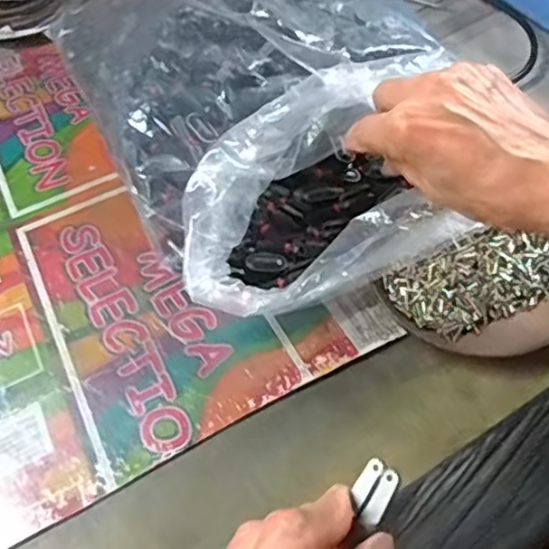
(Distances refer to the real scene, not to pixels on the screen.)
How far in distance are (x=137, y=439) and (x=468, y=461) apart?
0.511 feet

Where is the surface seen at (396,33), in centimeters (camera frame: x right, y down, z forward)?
(8.4, -16.5, 42.5)

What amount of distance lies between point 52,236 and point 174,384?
0.13 metres

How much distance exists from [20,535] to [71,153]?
0.24 meters

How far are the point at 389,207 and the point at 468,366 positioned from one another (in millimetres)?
100

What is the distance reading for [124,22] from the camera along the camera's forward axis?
17.00 inches

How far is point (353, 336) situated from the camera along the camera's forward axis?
0.34 m

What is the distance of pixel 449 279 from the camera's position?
343 millimetres

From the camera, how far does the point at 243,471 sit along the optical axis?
0.31m

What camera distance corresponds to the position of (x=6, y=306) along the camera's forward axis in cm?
37.5

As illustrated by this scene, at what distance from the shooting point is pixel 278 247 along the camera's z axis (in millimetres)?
372

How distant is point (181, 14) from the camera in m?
0.41

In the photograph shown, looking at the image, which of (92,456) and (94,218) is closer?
(92,456)

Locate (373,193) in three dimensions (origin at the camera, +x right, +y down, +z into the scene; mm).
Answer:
(62, -51, 392)

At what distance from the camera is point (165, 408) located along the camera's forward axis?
13.01 inches

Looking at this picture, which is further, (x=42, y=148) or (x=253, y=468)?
(x=42, y=148)

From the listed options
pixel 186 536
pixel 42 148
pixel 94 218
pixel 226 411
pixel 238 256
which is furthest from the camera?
pixel 42 148

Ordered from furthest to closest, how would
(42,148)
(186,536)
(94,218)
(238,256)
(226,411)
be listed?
(42,148) → (94,218) → (238,256) → (226,411) → (186,536)

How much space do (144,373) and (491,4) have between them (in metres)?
0.41

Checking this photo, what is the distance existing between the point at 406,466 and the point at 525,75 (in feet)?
1.01

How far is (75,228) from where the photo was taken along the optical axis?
40.5 centimetres

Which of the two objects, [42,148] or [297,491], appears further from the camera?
[42,148]

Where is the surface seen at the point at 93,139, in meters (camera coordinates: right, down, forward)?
(-0.124, -0.094, 0.446)
